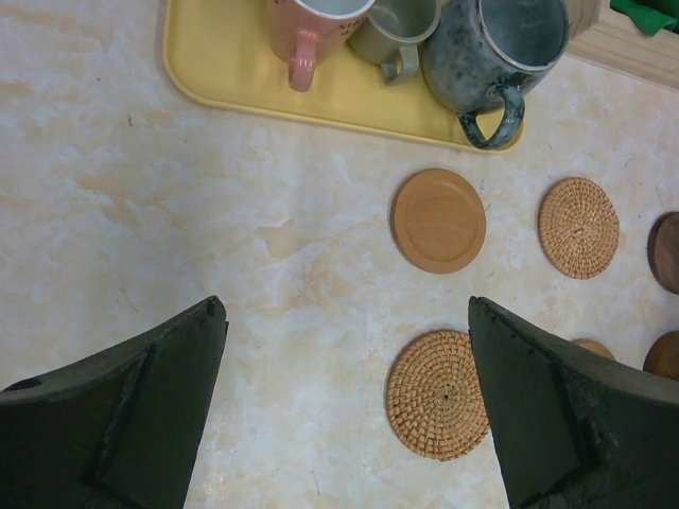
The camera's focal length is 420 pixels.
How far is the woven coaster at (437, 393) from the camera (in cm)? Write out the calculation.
Actual size ≈ 10.7 cm
Opposite edges: (419, 335), (446, 460)
Size in pixels = √((446 - 419)² + (460 - 335)²) = 128 px
Depth = focal length · actual size / size in pixels = 420 · 10.7 / 128 = 35.1 cm
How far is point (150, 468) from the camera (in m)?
0.093
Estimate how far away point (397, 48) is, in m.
0.304
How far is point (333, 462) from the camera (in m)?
0.319
